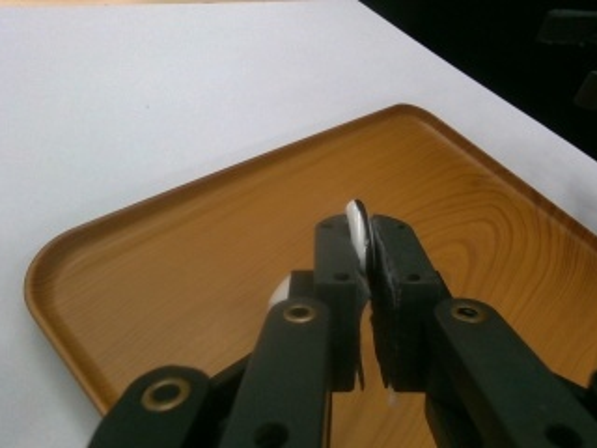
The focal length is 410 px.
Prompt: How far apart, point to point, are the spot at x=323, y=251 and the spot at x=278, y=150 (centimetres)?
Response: Approximately 21.3 cm.

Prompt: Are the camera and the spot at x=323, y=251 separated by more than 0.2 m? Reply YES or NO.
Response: NO

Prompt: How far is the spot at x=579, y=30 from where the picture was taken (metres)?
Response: The camera is 0.312 m from the spot at x=579, y=30.

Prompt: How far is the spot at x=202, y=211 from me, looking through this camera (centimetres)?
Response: The spot at x=202, y=211 sits about 24.7 cm away.

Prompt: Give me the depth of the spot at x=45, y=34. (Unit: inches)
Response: I'd estimate 12.6 in.

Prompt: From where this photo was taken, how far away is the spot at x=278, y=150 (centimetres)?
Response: Its depth is about 29.4 cm.

